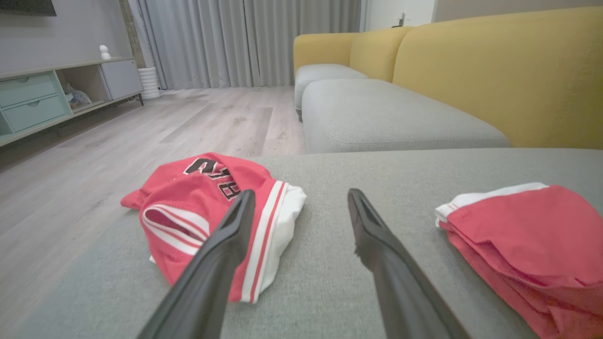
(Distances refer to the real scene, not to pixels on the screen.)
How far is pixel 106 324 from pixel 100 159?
1620 millimetres

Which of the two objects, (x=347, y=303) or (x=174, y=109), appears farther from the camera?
(x=174, y=109)

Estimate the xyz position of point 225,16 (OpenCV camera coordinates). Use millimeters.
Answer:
(-1048, -2117, 3237)

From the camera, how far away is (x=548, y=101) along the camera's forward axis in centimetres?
61.4

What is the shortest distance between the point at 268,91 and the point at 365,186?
3.163 meters

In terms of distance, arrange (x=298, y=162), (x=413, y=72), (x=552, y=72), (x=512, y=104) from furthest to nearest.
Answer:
(x=413, y=72), (x=512, y=104), (x=552, y=72), (x=298, y=162)

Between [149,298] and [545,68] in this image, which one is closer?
[149,298]

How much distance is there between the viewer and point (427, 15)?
170.9 centimetres

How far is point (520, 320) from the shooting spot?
17.8 cm

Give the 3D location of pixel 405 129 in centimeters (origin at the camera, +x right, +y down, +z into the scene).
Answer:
(30.3, -11.7, 68.1)

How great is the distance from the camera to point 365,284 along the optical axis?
21.2cm

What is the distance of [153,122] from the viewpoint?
206.1 centimetres

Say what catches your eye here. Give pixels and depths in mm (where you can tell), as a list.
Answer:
- jersey [186, 188]: 262 mm
- low cabinet [35, 97]

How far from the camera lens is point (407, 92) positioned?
3.785ft

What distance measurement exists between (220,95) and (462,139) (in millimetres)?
2995

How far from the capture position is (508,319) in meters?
0.180

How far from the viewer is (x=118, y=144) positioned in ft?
5.304

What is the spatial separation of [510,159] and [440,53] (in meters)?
0.885
